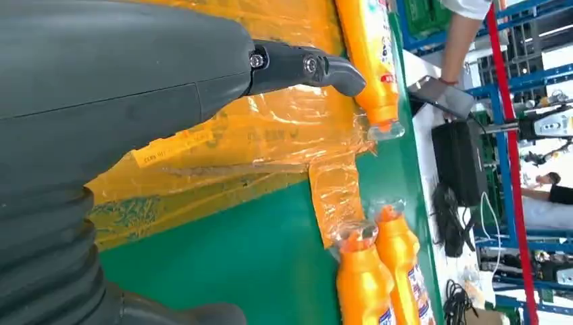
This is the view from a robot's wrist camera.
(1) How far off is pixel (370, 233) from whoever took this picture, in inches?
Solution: 14.8 inches.
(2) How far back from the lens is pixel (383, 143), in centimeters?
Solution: 56.8 centimeters.
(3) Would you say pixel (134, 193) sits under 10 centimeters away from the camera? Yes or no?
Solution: No.
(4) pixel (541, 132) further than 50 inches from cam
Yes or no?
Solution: Yes.
